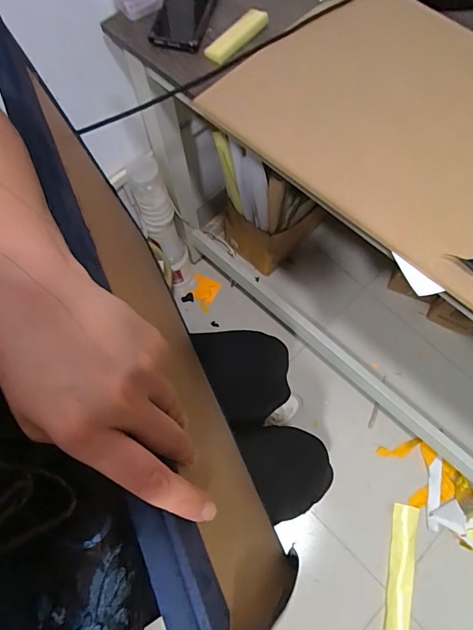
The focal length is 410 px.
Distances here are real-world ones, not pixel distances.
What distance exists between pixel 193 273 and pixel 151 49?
2.388 ft

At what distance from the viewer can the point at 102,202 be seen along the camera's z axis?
59.1cm

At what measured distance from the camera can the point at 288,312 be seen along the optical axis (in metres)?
1.08

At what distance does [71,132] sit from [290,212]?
580 millimetres

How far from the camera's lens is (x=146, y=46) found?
0.69 m

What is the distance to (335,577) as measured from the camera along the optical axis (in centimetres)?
99.7

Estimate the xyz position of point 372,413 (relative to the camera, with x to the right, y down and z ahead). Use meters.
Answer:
(0.386, 0.280, 1.128)

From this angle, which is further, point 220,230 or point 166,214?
point 220,230

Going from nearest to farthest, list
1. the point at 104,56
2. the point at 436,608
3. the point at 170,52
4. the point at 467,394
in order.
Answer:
the point at 170,52 < the point at 104,56 < the point at 436,608 < the point at 467,394

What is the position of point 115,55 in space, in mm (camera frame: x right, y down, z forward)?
(-207, -446, 750)

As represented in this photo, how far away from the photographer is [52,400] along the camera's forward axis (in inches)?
7.69

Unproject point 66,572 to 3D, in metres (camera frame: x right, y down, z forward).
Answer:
(-0.107, 0.163, 0.258)

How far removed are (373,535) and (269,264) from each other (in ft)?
2.63

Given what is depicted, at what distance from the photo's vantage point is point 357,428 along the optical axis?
1.12 m

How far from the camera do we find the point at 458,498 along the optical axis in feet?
3.36

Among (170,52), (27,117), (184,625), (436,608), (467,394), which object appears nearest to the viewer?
(184,625)

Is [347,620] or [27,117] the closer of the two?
[27,117]

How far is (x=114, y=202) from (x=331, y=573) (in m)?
1.00

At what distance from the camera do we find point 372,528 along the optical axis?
1022 millimetres

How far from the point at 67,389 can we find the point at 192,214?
42.75 inches

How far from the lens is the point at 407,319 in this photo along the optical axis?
124.9cm

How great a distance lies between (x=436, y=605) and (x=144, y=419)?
45.00 inches
